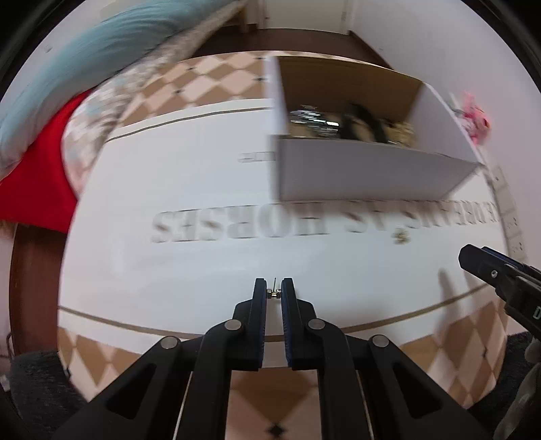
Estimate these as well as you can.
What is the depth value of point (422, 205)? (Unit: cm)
About 16.5 cm.
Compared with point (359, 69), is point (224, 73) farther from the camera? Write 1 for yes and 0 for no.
1
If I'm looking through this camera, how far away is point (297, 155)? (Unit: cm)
About 11.4 cm.
